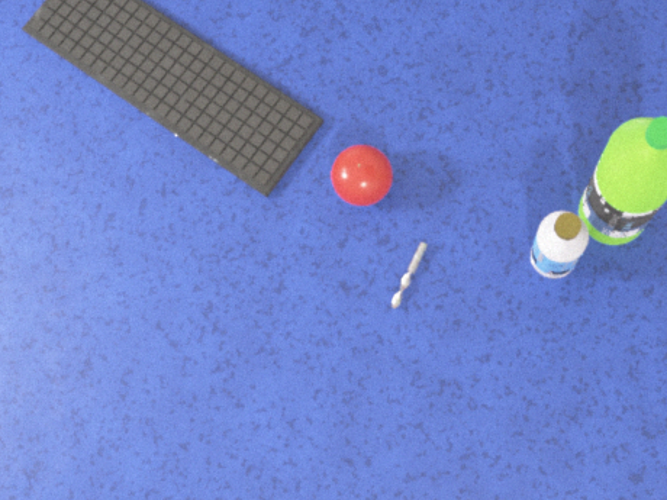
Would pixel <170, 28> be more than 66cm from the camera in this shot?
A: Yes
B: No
A

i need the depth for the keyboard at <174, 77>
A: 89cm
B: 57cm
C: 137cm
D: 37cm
C

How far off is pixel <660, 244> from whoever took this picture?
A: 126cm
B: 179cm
A

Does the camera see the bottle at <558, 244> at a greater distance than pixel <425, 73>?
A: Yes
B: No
B

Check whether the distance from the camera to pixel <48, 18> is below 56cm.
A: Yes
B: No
B

